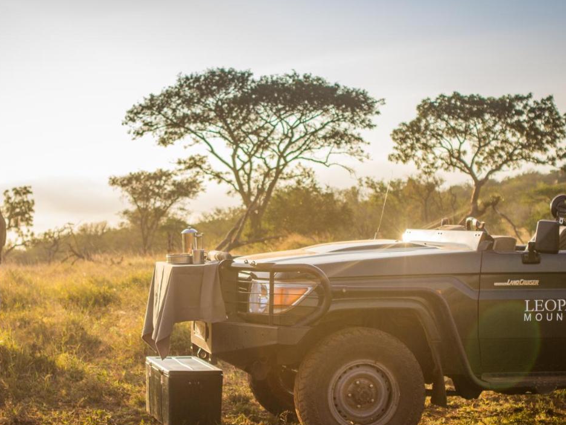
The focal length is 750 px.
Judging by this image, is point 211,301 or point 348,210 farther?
point 348,210

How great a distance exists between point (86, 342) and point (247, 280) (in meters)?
4.17

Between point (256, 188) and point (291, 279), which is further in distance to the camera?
point (256, 188)

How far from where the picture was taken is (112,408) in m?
6.08

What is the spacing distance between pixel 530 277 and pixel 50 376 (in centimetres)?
429

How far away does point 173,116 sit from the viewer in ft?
92.8

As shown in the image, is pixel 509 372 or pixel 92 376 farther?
pixel 92 376

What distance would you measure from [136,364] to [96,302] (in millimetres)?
4072

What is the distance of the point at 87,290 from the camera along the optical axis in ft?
39.2

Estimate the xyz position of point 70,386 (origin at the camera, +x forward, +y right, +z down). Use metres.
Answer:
(6.59, -1.89, 1.54)

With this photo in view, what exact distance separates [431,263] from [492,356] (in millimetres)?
722

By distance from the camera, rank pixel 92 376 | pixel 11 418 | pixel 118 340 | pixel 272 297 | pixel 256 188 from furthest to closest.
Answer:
1. pixel 256 188
2. pixel 118 340
3. pixel 92 376
4. pixel 11 418
5. pixel 272 297

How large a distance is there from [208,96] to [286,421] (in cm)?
2315

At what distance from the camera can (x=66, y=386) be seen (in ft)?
21.6

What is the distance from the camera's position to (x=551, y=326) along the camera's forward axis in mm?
4875

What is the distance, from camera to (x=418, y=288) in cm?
467

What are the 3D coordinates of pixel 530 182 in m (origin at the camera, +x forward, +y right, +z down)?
(53.76, 17.38, -2.11)

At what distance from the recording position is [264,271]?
4.69 metres

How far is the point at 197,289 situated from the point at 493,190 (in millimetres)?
41085

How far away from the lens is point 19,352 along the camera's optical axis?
23.3 ft

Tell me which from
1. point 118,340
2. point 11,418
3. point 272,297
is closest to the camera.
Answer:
point 272,297

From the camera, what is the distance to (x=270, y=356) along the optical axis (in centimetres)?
484

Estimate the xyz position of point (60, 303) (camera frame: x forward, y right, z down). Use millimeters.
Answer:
(11277, -3382, 1378)
